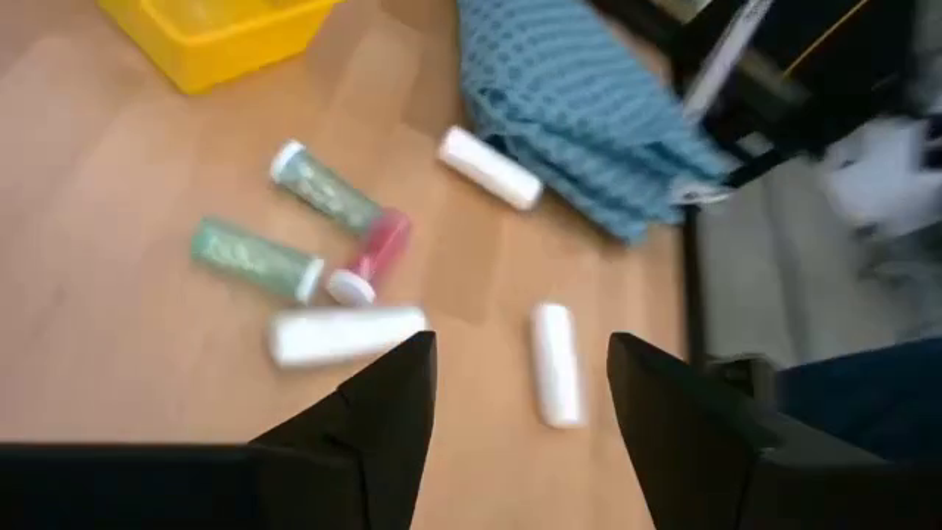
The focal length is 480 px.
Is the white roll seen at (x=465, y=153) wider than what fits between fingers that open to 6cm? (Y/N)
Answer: N
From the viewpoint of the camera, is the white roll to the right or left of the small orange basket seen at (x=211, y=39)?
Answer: right
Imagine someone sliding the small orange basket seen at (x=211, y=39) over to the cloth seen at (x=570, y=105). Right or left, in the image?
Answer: right
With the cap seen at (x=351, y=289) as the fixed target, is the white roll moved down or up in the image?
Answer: down
